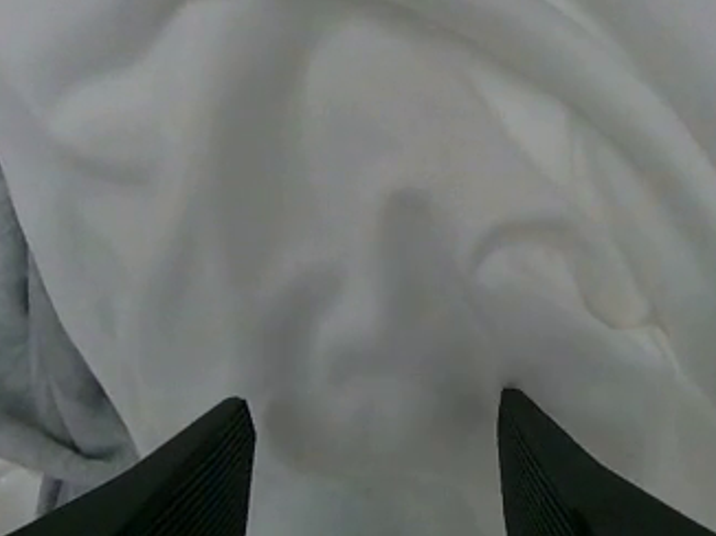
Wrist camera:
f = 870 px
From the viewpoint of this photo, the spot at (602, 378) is 6.0 inches away.
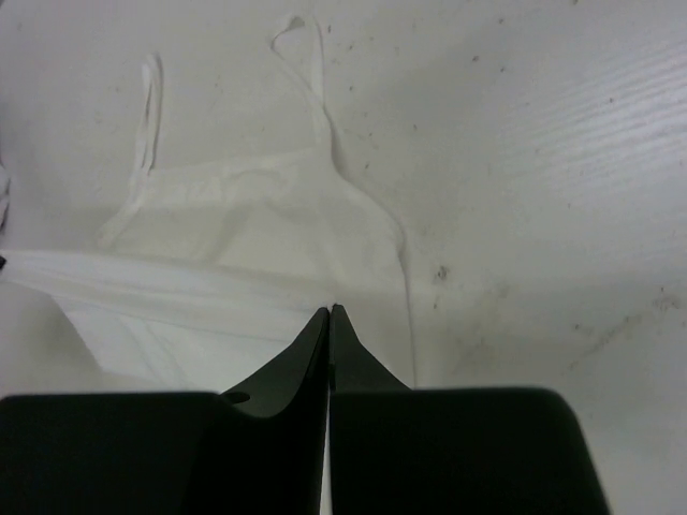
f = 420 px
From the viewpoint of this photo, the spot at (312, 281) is 10.8 inches away.
